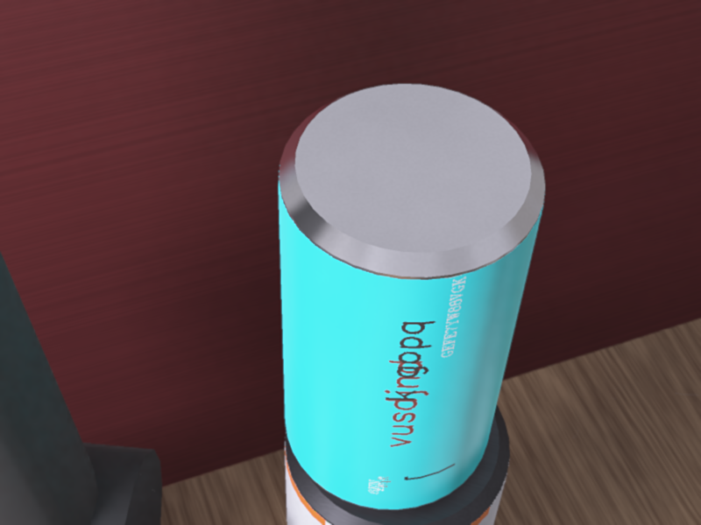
Distance of the can at (400, 287) from the lens?
(a) 26 centimeters
(b) 89 centimeters
(c) 39 centimeters
(d) 59 centimeters
a
Nearer to camera: pixel (577, 322), or pixel (293, 173)?
(a) pixel (577, 322)
(b) pixel (293, 173)
b
Pixel (525, 64) is less than 90 centimeters from camera, true?
(a) No
(b) Yes
b
What's the depth to pixel (277, 260)?
(a) 113 centimeters
(b) 73 centimeters
b
Depth reading at pixel (322, 292)?
(a) 28 centimeters
(b) 39 centimeters
(c) 54 centimeters
a
Tell me the distance from the viewpoint to pixel (581, 177).
(a) 79 centimeters
(b) 51 centimeters
(c) 187 centimeters
(d) 121 centimeters
a
How far away from the viewer does pixel (30, 417) sit?
(a) 17 centimeters
(b) 35 centimeters
b
